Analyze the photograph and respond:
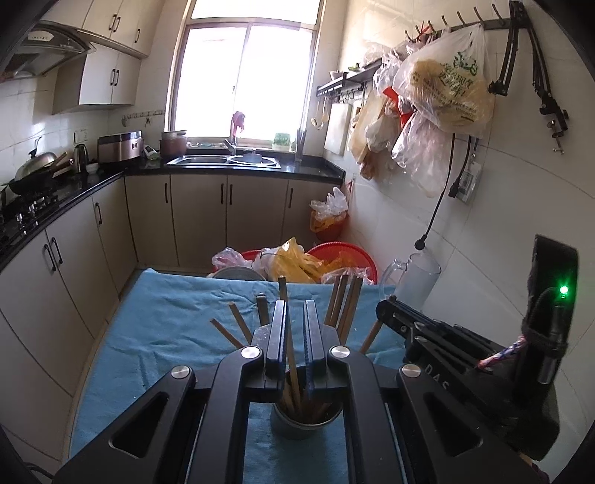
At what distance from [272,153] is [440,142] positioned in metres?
1.430

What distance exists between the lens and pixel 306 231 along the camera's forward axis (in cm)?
152.4

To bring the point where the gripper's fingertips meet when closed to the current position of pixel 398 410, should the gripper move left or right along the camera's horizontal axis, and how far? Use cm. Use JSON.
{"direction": "right", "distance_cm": 3.4}

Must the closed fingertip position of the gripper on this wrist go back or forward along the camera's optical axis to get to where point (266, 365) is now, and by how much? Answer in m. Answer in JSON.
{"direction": "back", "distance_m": 0.053}

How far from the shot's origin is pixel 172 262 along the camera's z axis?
150.3 cm

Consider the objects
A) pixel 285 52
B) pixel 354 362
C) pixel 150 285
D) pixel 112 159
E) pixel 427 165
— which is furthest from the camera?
pixel 285 52

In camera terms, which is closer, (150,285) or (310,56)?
(150,285)

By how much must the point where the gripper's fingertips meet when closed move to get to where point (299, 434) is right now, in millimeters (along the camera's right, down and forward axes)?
(5, 196, 85)

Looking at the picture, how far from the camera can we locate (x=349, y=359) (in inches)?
2.90

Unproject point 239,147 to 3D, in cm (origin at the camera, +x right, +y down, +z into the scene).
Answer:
(-44.5, -79.2, 164.9)

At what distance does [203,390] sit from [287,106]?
1.992 meters

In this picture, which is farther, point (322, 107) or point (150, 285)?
point (322, 107)

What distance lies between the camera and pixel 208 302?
1.460 feet

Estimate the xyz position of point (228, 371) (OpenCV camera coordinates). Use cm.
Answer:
(-2.3, 4.2, 6.7)

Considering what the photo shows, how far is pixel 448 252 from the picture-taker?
56.0 cm

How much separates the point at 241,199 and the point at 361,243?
29.64 inches

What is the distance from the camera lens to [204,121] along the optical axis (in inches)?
63.23

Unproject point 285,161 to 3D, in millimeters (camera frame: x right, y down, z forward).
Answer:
(-76, -640, 1609)

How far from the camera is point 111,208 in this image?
40.17 inches

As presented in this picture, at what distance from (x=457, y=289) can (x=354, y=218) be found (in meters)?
0.762

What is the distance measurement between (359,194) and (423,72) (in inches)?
32.70

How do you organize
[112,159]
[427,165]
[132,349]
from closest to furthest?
[132,349] < [427,165] < [112,159]

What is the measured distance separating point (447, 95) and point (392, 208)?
55.6 cm

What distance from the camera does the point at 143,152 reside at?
1.419 metres

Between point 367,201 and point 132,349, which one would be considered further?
point 367,201

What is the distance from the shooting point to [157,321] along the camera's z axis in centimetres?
36.8

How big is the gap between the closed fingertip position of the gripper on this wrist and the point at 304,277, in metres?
0.684
